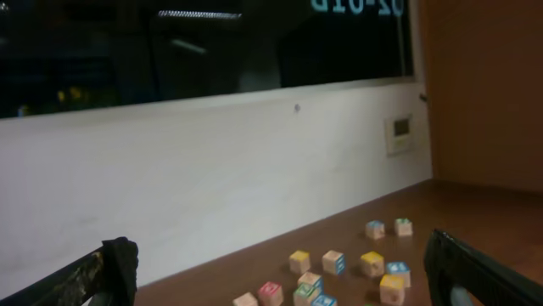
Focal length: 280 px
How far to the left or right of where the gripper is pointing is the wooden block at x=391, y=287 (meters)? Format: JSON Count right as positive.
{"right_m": 0.192}
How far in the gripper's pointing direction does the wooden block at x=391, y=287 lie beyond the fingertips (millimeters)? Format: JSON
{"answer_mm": 229}
